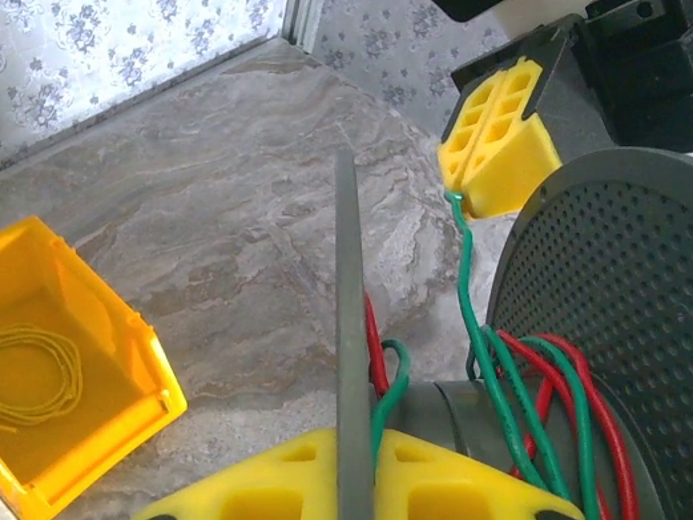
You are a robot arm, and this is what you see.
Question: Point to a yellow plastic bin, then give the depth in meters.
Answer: (111, 329), 0.392 m

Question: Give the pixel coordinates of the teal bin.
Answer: I can't tell, because I don't see any teal bin.

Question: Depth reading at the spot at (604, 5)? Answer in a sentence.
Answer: Along the camera's viewing axis, the spot at (604, 5) is 0.203 m out.

